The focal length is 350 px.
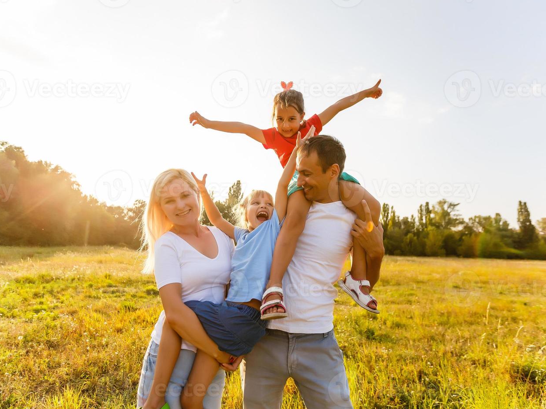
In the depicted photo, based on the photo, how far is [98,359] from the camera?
5.54 m

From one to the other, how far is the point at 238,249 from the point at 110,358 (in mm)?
4232

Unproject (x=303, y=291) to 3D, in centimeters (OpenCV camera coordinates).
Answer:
(22, 62, 253)

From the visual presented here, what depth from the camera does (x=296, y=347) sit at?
2.45 m

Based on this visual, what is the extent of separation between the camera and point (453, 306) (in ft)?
37.6

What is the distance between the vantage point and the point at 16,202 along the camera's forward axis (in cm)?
2724

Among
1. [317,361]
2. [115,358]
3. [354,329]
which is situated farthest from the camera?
[354,329]

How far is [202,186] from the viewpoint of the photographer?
11.3 ft

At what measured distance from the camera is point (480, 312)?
11143 mm

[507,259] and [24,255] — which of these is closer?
[24,255]

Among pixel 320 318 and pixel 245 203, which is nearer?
pixel 320 318

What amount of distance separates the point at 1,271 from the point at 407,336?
1261 cm

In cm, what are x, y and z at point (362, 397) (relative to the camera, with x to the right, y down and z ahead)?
(117, 255, 471)

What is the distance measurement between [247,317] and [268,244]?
0.57 metres

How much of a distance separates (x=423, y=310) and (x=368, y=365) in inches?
221

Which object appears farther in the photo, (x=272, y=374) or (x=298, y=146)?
(x=298, y=146)

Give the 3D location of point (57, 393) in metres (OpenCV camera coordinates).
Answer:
(-2.85, 2.51, 4.58)

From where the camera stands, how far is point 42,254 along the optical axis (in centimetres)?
1797

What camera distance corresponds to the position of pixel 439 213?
39.5 metres

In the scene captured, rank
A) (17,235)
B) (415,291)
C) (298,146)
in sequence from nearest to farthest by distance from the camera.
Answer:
(298,146) < (415,291) < (17,235)

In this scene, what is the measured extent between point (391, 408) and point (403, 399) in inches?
12.9

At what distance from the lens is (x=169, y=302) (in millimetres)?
2424

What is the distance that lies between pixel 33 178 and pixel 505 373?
3444 cm
